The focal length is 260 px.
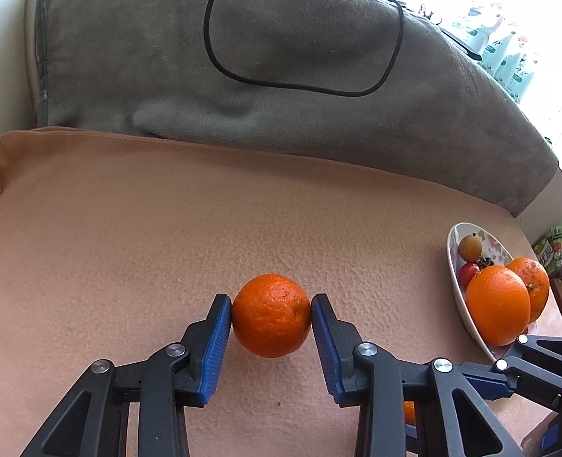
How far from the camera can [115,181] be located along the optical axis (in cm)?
18.4

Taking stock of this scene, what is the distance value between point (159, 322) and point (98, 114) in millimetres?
210

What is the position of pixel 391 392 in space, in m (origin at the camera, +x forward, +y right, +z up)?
(0.057, 0.032, -0.046)

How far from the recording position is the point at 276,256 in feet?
0.606

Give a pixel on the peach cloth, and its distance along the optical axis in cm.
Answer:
(151,228), 16.9 cm

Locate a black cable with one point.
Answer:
(302,86)

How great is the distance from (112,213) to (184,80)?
128 mm

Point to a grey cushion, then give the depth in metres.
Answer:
(277, 60), 0.177 metres

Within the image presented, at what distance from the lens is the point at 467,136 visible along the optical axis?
0.240 m

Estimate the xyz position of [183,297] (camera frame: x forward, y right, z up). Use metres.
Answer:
(0.146, -0.059, -0.042)

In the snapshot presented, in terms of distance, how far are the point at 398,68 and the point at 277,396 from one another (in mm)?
272

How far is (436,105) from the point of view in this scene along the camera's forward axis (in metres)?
0.204

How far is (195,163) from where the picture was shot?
22.1cm

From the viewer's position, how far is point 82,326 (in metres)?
0.111

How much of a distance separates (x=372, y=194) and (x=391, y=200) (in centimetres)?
2.6

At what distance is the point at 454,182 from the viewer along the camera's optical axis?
1.027ft

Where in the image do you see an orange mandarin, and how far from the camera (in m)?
[271,315], 0.107 m

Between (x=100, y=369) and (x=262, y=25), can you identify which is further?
(x=262, y=25)

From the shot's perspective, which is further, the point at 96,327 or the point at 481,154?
the point at 481,154

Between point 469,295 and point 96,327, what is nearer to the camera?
point 96,327

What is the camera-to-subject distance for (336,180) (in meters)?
0.255
